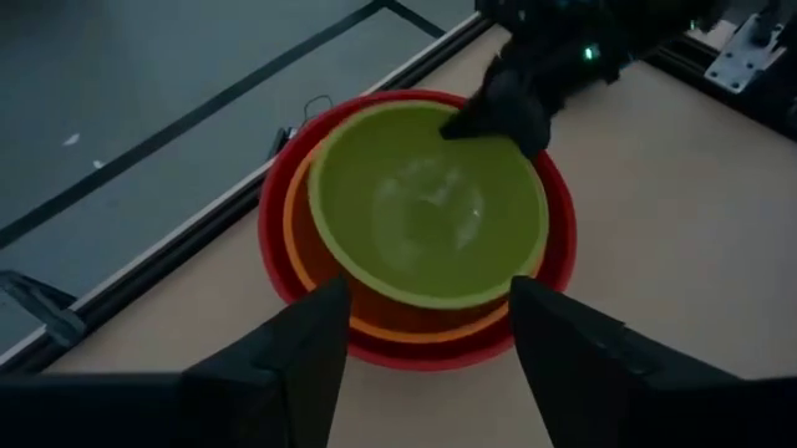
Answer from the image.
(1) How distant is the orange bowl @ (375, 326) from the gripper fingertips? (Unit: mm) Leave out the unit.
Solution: 204
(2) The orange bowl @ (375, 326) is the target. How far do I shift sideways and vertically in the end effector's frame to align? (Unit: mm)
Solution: left: 30 / down: 118
